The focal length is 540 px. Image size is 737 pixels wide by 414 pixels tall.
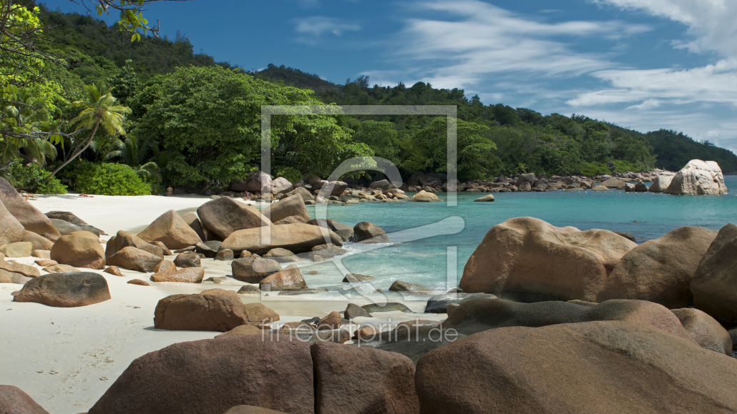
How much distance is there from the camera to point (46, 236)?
11.8m

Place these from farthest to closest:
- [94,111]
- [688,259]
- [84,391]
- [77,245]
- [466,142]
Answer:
[466,142] > [94,111] > [77,245] > [688,259] > [84,391]

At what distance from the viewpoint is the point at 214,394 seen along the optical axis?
9.10 ft

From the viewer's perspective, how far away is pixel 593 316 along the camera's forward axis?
15.4ft

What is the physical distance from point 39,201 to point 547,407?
850 inches

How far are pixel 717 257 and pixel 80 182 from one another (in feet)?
94.8

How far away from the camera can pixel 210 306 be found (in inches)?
214

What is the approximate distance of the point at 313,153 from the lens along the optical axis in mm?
37115

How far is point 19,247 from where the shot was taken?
911cm

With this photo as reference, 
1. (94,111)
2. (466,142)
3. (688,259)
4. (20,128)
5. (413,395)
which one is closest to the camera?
(413,395)

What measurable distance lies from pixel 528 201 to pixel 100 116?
30.8 metres

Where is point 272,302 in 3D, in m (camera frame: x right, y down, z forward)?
(-1.39, 1.38, 7.81)

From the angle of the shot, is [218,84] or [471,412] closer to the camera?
[471,412]

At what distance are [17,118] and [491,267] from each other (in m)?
6.65

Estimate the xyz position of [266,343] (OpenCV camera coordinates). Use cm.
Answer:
(-56, 75, 295)

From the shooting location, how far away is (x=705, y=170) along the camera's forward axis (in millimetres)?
50825

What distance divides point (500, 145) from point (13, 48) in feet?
209

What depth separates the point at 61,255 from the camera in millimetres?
8892

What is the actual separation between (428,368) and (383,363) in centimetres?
31

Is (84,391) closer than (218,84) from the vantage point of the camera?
Yes

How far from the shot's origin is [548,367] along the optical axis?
8.58 ft

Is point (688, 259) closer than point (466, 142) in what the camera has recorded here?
Yes

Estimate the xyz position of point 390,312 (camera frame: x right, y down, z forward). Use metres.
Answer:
(0.29, 1.41, 7.24)
